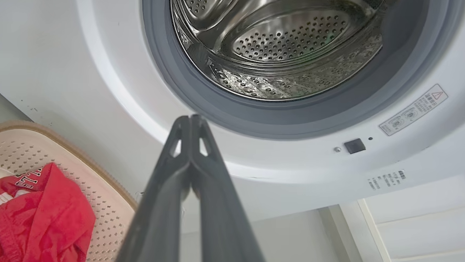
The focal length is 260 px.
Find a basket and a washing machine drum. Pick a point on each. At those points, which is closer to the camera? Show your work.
Basket: at (10, 149), depth: about 40.1 cm
Washing machine drum: at (291, 9), depth: about 64.6 cm
Depths: 40.1 < 64.6
Closer to the camera: basket
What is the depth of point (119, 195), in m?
0.44
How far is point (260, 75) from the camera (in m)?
0.72
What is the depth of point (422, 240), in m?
1.49
